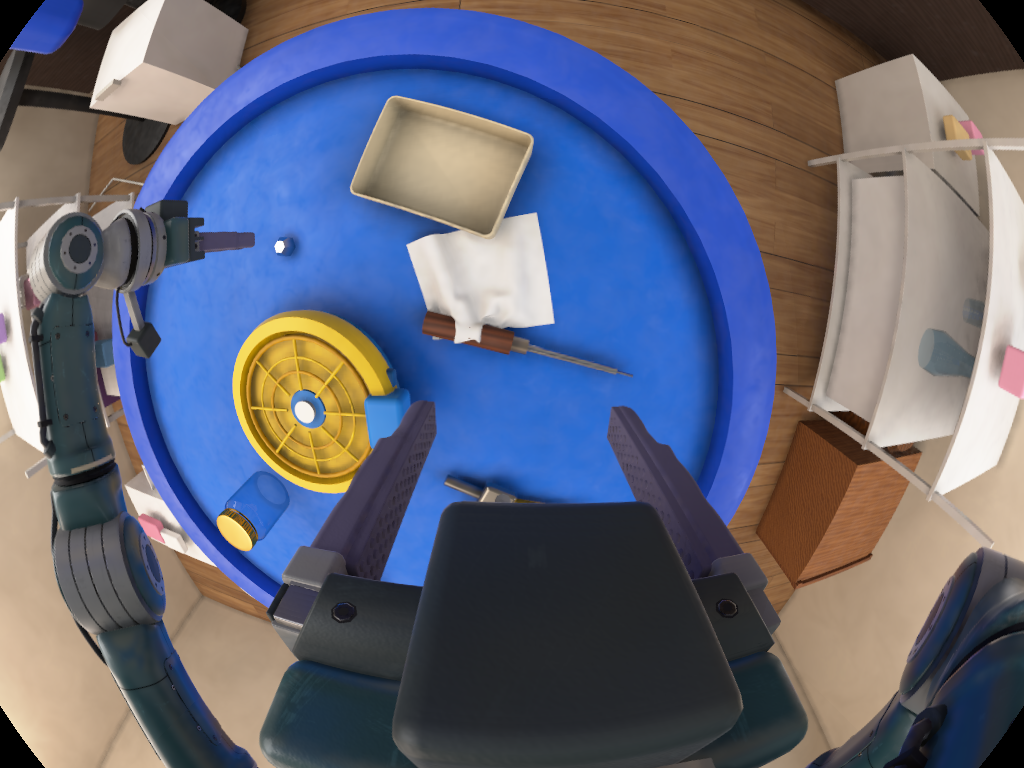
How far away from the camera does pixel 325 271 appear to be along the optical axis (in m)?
0.429

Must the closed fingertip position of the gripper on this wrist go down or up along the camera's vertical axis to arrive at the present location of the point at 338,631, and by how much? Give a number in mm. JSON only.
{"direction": "down", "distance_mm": 23}

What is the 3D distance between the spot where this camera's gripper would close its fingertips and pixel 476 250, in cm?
31.4

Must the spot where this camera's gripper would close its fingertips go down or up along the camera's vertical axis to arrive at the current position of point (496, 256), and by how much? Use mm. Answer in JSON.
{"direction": "up", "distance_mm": 171}

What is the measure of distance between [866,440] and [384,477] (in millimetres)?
1376

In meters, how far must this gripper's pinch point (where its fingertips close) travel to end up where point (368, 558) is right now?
0.102

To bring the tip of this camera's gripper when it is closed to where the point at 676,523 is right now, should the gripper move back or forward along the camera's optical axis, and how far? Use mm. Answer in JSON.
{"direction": "back", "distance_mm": 79}

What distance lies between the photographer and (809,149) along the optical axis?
90.6cm

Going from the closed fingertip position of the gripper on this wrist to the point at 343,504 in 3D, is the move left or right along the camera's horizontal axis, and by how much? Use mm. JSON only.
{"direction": "left", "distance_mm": 52}

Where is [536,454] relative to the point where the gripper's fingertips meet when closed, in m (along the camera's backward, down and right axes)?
(-0.351, 0.085, 0.030)

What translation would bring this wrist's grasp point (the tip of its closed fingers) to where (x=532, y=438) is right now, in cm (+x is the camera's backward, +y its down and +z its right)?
(-34.2, 6.0, 2.4)

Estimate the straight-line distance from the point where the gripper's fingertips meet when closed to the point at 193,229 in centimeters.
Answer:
31.8

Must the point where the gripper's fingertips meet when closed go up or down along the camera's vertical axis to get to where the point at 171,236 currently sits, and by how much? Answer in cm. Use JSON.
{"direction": "up", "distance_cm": 13.6}

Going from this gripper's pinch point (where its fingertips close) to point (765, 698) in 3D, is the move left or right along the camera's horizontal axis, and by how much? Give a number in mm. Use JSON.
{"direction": "right", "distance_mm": 32}

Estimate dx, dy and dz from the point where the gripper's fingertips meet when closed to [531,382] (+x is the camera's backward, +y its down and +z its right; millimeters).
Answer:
(-313, -19, 21)

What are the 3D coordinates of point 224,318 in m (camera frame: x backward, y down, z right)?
(-0.447, -0.104, -0.456)

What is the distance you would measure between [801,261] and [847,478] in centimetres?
88.1

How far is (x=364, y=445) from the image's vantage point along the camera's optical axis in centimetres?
45.1

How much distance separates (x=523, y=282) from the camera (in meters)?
0.428

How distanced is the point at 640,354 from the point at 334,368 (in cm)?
39.6
